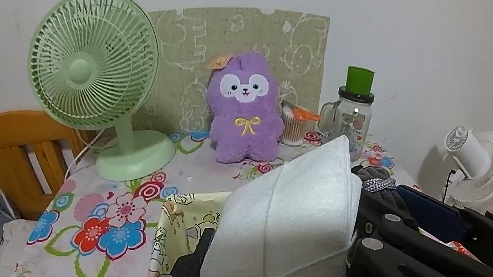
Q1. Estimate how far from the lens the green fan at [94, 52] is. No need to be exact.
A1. I'd estimate 23 centimetres.

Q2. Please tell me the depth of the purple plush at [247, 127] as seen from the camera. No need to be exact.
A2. The purple plush at [247, 127] sits about 42 centimetres away.

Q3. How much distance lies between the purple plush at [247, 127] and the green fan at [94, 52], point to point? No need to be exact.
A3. Best guess: 28 centimetres.

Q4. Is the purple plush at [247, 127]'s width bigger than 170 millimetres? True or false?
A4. False.

